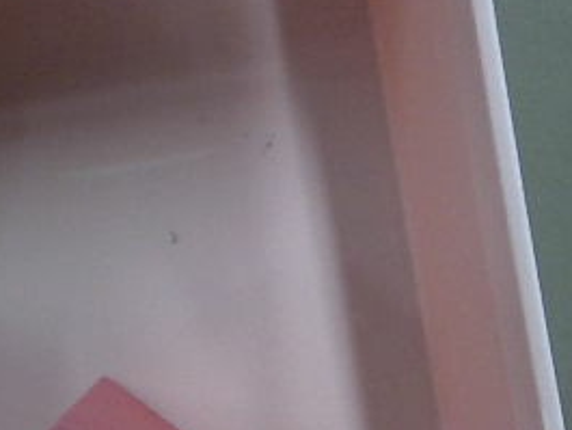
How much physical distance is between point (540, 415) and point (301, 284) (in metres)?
0.111

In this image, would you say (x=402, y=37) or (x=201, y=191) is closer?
(x=402, y=37)

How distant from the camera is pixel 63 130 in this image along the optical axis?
0.303 meters

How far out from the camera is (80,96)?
30.3cm

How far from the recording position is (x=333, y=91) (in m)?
0.304

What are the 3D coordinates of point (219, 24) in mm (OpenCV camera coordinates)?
(-20, -58, 303)

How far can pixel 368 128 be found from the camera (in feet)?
0.998

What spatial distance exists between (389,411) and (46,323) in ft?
0.353

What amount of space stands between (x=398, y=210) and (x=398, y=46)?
0.164ft

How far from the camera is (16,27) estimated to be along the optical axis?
0.993 ft

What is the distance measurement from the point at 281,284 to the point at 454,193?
74 mm

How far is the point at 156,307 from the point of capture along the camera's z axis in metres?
0.303

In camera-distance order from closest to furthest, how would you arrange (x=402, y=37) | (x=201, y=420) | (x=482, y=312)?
(x=482, y=312) → (x=402, y=37) → (x=201, y=420)

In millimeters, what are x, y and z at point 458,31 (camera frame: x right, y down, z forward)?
(37, -40, 217)

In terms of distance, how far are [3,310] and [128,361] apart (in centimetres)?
4.2

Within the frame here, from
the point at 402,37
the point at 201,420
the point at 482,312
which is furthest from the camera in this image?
the point at 201,420

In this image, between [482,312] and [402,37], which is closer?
[482,312]

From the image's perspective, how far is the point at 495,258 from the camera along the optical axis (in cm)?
21.7

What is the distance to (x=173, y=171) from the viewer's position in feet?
0.994

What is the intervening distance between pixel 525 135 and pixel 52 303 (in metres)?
0.153

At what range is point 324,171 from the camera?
30.4 cm

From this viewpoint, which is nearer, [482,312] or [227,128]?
[482,312]

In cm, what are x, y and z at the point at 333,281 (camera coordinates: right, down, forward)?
(1.4, 2.0, 30.4)
